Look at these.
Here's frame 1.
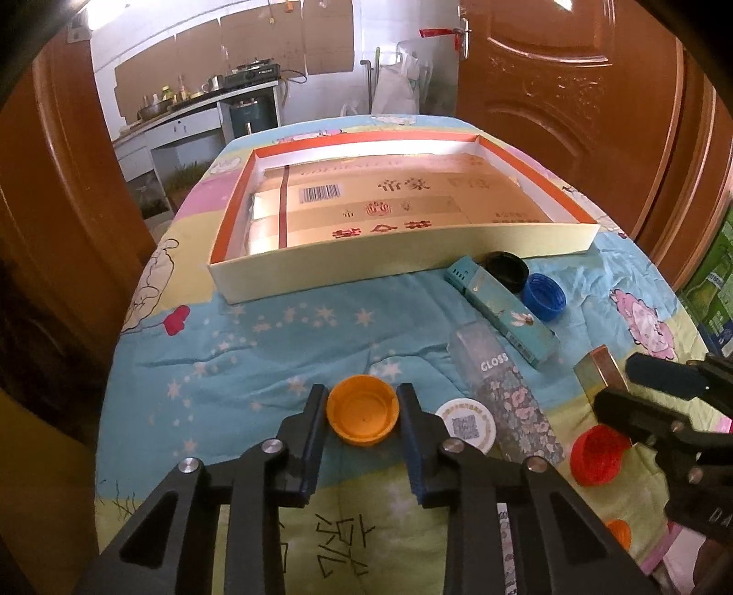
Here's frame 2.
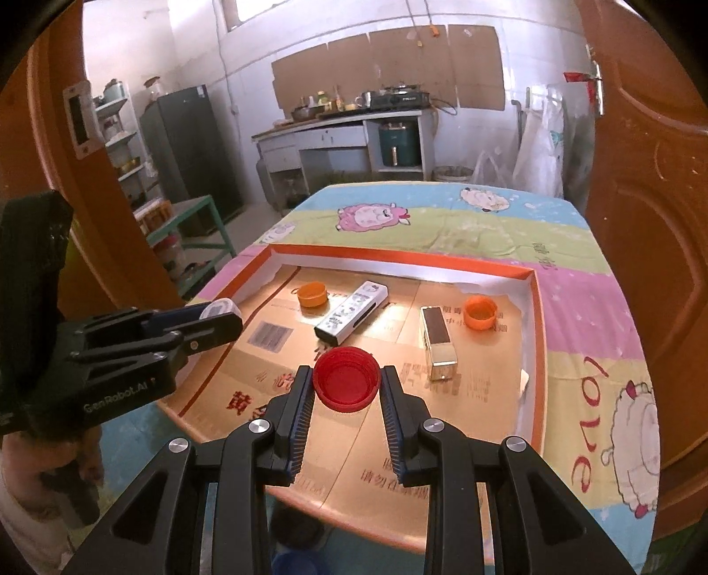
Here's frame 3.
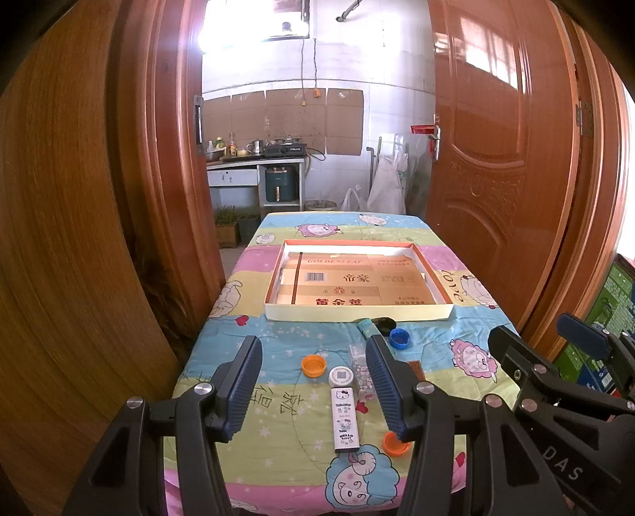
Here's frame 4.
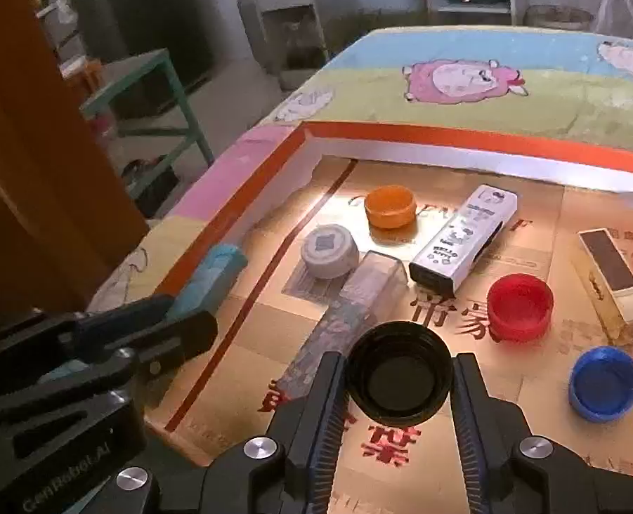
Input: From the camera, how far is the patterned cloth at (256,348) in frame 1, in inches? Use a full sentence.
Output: The range from the camera to the patterned cloth at (256,348) in frame 1 is 5.6 inches.
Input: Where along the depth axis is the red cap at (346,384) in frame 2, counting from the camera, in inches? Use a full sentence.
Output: The z-distance from the camera to the red cap at (346,384) in frame 2 is 4.6 inches.
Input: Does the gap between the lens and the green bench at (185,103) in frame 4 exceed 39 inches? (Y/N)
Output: Y
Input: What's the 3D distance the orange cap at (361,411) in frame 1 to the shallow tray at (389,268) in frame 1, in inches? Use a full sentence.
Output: As the crow flies, the orange cap at (361,411) in frame 1 to the shallow tray at (389,268) in frame 1 is 3.6 inches.
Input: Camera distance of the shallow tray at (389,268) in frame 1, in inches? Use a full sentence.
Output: The shallow tray at (389,268) in frame 1 is at a depth of 6.7 inches.
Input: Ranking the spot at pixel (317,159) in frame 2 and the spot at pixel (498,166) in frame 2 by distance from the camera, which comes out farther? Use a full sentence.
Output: Depth comparison of the spot at pixel (317,159) in frame 2 and the spot at pixel (498,166) in frame 2: the farther is the spot at pixel (317,159) in frame 2.
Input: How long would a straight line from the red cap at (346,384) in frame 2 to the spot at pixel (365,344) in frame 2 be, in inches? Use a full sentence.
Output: The actual distance between the red cap at (346,384) in frame 2 and the spot at pixel (365,344) in frame 2 is close to 4.1 inches.
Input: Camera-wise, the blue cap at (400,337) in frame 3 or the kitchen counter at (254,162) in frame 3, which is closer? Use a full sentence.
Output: Of the kitchen counter at (254,162) in frame 3 and the blue cap at (400,337) in frame 3, the one nearer the lens is the blue cap.
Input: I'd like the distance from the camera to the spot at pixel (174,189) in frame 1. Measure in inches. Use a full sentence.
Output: The spot at pixel (174,189) in frame 1 sits 55.3 inches from the camera.
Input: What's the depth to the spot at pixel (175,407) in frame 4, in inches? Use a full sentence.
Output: Along the camera's viewing axis, the spot at pixel (175,407) in frame 4 is 8.3 inches out.
